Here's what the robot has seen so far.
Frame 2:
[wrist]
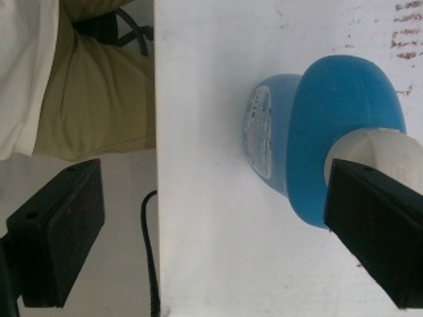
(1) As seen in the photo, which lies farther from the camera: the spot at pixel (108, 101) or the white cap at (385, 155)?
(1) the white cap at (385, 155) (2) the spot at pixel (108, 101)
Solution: (2) the spot at pixel (108, 101)
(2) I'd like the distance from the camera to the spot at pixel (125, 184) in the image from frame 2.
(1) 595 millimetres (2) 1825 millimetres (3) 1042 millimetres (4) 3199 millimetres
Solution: (3) 1042 millimetres
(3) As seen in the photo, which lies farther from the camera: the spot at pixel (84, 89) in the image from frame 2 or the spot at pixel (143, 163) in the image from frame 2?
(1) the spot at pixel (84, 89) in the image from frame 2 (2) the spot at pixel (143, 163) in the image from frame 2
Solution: (2) the spot at pixel (143, 163) in the image from frame 2
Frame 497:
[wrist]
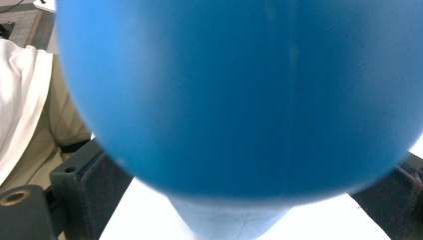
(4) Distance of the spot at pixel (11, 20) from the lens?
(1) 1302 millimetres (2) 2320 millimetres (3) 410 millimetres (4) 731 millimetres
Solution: (1) 1302 millimetres
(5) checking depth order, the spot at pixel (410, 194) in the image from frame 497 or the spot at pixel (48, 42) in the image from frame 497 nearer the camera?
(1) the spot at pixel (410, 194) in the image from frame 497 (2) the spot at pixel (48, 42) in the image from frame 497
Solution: (1) the spot at pixel (410, 194) in the image from frame 497
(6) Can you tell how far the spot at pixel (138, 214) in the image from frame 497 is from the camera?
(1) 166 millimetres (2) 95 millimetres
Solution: (1) 166 millimetres
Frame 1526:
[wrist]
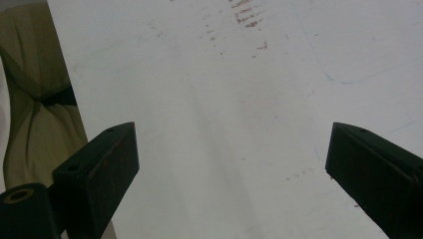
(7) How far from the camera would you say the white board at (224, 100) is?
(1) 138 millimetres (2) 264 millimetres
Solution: (2) 264 millimetres
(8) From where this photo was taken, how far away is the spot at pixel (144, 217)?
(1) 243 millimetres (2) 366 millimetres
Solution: (1) 243 millimetres
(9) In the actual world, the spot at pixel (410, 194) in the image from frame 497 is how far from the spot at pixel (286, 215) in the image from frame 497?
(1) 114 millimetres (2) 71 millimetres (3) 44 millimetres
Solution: (1) 114 millimetres
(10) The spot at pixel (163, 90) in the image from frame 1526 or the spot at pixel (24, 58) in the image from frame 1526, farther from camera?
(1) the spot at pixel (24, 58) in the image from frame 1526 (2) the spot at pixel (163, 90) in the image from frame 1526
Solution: (1) the spot at pixel (24, 58) in the image from frame 1526
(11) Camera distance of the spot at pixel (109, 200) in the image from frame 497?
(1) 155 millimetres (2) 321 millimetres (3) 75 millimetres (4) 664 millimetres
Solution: (3) 75 millimetres
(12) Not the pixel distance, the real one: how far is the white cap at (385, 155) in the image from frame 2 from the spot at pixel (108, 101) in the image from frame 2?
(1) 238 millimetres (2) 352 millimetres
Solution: (2) 352 millimetres
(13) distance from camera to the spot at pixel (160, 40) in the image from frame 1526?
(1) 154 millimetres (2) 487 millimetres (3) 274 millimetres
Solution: (3) 274 millimetres
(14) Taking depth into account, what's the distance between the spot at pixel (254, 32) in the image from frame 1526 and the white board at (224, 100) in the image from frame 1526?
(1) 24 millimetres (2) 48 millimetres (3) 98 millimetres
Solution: (3) 98 millimetres
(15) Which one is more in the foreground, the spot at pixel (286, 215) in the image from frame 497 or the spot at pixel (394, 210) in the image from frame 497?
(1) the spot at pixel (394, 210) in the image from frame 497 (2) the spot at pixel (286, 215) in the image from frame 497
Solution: (1) the spot at pixel (394, 210) in the image from frame 497
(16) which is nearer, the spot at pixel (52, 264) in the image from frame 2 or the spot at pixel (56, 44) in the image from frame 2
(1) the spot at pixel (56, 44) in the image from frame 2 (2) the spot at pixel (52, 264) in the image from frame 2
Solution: (2) the spot at pixel (52, 264) in the image from frame 2
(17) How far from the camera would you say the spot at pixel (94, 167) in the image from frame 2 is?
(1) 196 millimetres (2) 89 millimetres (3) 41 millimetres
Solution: (2) 89 millimetres
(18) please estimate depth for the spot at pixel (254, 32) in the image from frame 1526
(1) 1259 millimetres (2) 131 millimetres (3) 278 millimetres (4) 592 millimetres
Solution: (3) 278 millimetres
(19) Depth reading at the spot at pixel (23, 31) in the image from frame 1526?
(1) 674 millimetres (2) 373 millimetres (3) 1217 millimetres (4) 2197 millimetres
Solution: (2) 373 millimetres
